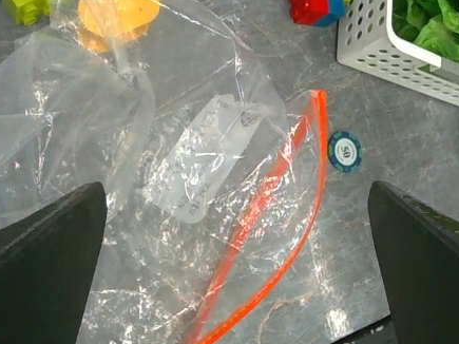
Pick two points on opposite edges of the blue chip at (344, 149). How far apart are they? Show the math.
True size ≈ 3.9 cm
Edges: (344, 131), (344, 171)
Size in the image = 171 − 131 = 40 px
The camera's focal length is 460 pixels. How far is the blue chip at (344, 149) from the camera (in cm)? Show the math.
Depth = focal length × true size / size in the image = 460 × 3.9 / 40 = 44.9 cm
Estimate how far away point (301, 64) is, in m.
0.439
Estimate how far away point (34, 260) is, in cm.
9.7
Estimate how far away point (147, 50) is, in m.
0.360
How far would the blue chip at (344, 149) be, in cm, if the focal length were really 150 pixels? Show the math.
Depth = focal length × true size / size in the image = 150 × 3.9 / 40 = 14.6 cm
